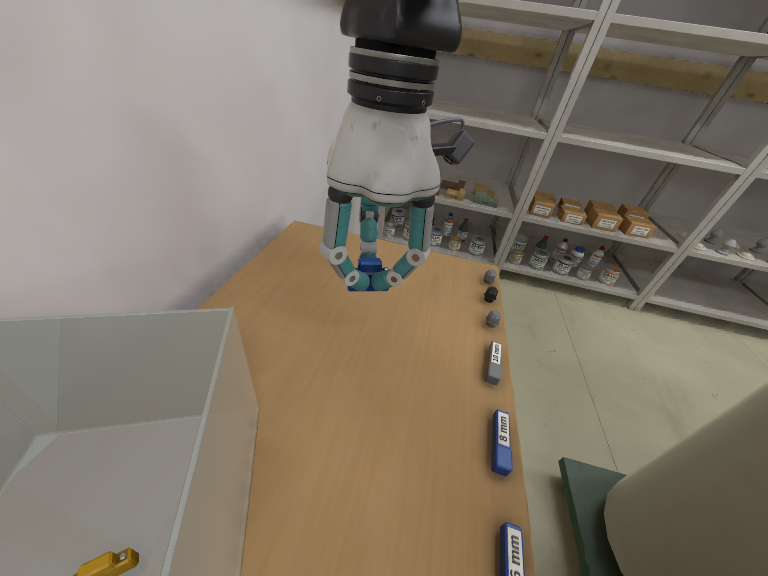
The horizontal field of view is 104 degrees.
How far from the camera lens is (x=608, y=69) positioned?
2.04 metres

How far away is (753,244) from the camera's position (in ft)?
6.64

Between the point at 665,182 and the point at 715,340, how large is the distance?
111.0 cm

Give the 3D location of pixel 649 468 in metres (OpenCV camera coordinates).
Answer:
(0.738, 0.501, 0.842)

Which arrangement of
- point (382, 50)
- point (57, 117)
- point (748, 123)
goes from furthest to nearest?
point (748, 123) > point (57, 117) > point (382, 50)

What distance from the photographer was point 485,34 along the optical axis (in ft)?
6.82

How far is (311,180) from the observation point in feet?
3.39

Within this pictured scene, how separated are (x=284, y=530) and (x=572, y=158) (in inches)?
115.57

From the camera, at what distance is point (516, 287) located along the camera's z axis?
2.17 m

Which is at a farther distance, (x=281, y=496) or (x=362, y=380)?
(x=362, y=380)

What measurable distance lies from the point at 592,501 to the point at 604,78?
2554mm

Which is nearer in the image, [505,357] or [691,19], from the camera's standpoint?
[505,357]

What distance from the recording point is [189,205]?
0.55m

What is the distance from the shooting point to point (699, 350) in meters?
1.88

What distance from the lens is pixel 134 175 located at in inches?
17.22

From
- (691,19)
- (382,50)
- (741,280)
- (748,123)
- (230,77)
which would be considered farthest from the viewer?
(741,280)

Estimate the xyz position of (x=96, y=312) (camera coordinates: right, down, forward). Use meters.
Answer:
(-0.409, 0.035, 0.431)

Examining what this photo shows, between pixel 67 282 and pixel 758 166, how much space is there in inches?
102.53

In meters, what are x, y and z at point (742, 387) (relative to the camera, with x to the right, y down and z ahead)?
(1.991, 0.553, 1.684)

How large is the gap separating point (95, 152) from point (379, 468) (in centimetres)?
54.3

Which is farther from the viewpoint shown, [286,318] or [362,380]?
[286,318]

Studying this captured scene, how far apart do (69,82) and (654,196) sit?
3.00 metres

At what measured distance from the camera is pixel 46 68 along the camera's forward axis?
320 millimetres
